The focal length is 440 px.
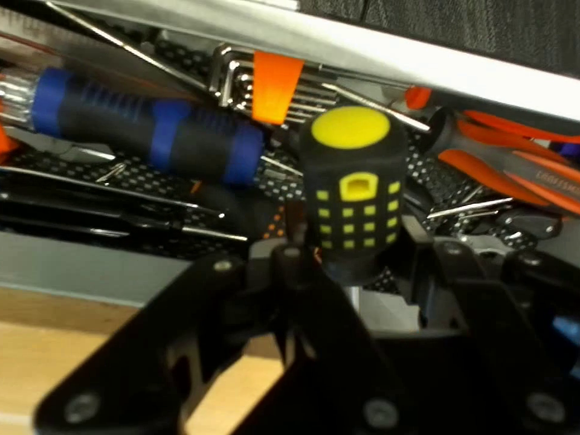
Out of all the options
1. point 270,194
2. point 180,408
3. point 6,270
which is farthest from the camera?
point 270,194

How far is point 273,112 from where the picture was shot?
232 millimetres

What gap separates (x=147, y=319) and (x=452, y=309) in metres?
0.07

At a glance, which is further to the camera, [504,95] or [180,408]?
[504,95]

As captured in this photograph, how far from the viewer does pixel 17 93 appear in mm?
218

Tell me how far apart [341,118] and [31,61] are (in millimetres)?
183

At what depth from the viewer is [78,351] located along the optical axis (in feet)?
0.58

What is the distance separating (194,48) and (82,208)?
10.8cm

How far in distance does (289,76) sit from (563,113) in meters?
0.13

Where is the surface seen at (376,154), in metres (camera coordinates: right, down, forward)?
(0.024, -0.017, 0.122)

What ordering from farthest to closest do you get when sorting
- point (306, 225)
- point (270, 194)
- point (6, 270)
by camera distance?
point (270, 194), point (6, 270), point (306, 225)

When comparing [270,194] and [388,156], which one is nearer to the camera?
[388,156]

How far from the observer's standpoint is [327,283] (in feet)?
0.34

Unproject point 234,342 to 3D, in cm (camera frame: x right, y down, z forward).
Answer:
(-1.5, 3.4, 12.0)

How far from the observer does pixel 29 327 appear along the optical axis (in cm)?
17.2

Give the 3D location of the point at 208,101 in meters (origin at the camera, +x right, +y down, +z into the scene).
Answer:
(-0.043, -0.062, 0.237)

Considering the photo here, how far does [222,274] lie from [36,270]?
0.13m

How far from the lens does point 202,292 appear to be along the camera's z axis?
10.6 cm

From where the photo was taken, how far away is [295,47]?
18.3cm

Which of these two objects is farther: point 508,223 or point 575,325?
point 508,223

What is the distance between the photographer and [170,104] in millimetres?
228

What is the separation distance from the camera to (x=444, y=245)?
0.13m

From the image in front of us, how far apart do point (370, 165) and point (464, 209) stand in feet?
0.58
